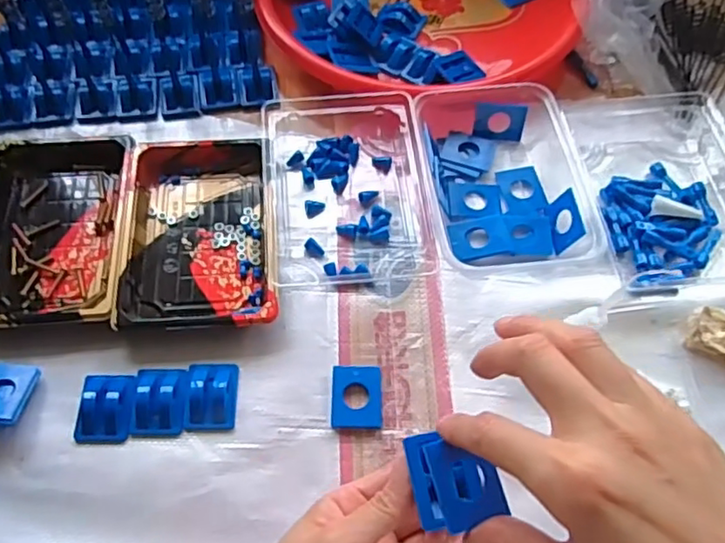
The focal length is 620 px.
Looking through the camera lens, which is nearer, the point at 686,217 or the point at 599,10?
the point at 686,217

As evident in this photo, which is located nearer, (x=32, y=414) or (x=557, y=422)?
(x=557, y=422)

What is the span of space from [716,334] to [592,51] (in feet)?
0.898

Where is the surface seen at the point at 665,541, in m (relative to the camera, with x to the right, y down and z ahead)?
(0.099, 0.088, 0.208)

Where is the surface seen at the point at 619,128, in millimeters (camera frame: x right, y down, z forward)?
(215, -120, 530)

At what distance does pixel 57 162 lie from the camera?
0.491m

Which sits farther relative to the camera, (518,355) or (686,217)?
(686,217)

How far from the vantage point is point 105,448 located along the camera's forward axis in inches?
15.25

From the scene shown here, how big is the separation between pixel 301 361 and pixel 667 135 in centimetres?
36.3

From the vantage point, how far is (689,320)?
433 millimetres

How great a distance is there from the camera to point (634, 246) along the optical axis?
47.1cm

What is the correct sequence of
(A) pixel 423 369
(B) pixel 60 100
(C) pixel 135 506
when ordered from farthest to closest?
(B) pixel 60 100
(A) pixel 423 369
(C) pixel 135 506

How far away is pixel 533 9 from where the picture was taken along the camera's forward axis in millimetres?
613

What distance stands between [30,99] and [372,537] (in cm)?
46.0

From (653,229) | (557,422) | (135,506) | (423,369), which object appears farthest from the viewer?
(653,229)

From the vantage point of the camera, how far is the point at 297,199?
48.9 cm

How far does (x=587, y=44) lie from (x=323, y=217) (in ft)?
0.962

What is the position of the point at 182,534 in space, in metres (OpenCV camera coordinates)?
(-0.108, 0.158, 0.364)

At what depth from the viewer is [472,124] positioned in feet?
1.704

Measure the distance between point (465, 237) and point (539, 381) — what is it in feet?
0.753

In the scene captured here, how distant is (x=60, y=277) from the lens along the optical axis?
44.4cm

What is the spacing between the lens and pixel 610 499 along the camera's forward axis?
0.704 ft

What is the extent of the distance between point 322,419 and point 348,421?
1.7cm
